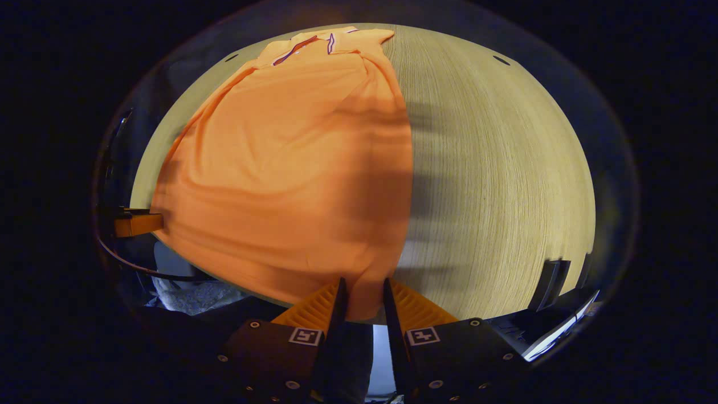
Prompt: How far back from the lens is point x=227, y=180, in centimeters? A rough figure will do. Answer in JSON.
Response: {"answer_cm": 16}

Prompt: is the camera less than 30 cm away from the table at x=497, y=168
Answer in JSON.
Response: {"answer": true}

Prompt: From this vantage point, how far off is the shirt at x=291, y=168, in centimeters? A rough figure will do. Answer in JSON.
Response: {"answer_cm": 15}

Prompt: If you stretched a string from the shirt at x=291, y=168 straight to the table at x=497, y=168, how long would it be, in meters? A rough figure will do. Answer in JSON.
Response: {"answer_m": 0.20}

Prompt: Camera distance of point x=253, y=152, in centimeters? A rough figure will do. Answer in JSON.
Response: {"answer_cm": 16}

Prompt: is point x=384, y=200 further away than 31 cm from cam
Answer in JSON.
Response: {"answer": false}

